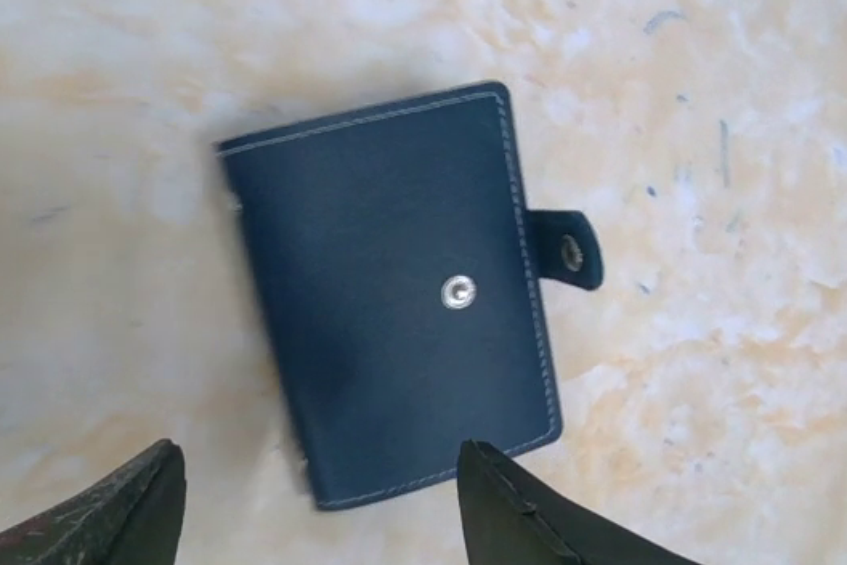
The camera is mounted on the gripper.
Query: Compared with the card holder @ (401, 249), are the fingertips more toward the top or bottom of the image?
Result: bottom
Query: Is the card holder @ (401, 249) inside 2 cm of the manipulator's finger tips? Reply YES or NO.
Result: NO
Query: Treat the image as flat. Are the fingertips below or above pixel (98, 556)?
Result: above
